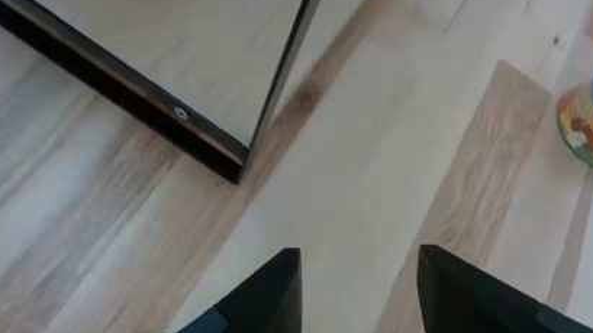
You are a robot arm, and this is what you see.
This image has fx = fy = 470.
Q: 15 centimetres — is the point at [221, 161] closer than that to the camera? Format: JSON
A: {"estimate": false}
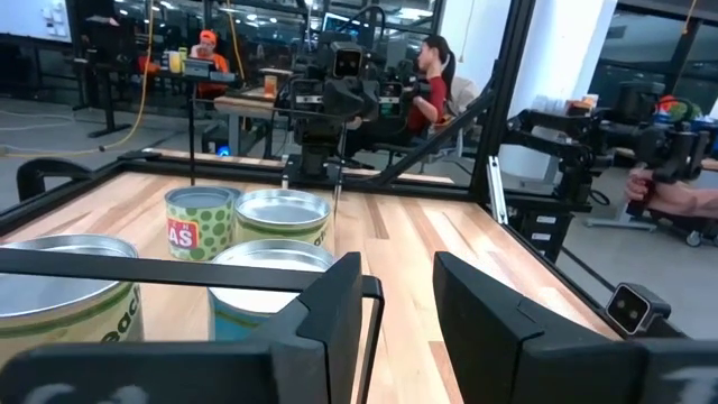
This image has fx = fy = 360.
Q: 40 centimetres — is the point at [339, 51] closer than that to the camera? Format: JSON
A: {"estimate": false}
